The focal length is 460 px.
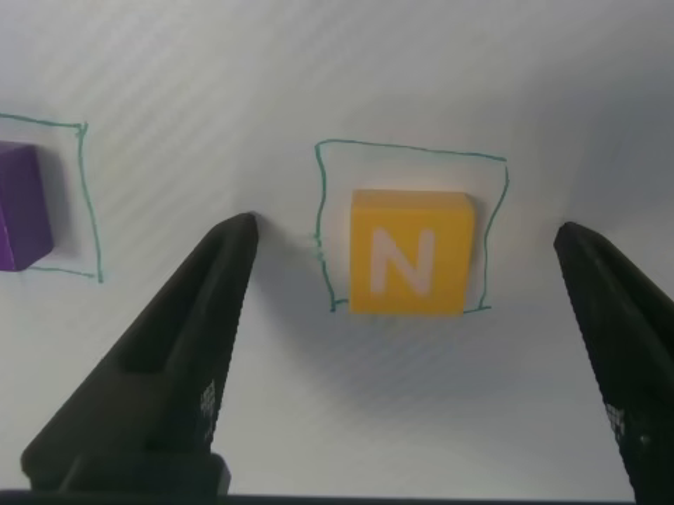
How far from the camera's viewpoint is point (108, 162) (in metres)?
0.12

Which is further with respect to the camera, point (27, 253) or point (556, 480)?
point (556, 480)

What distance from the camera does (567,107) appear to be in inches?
4.32

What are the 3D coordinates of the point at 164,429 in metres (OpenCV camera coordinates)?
(-0.028, 0.029, 0.077)

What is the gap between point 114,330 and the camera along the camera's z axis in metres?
0.14

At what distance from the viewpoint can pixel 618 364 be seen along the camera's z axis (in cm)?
9.2

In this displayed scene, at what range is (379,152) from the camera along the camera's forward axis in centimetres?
11.7

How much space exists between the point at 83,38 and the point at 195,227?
0.05 metres

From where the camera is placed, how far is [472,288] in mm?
131

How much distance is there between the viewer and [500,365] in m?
0.14

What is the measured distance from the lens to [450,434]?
15.3 centimetres

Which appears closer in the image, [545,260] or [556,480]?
[545,260]

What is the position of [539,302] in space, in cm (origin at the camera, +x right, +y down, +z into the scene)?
(6.1, 1.5, 13.2)

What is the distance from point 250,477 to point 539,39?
165mm

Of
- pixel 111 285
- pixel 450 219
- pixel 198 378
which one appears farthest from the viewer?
pixel 111 285

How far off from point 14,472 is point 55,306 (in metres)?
0.07

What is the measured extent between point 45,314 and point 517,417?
152 millimetres

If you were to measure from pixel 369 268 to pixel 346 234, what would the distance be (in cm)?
1.4

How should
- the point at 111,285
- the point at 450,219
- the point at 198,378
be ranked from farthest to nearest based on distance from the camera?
1. the point at 111,285
2. the point at 450,219
3. the point at 198,378

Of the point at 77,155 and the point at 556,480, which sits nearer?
the point at 77,155

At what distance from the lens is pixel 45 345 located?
0.14 meters

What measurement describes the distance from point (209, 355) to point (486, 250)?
78 mm

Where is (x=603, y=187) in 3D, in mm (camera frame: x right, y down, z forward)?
(72, -18, 117)
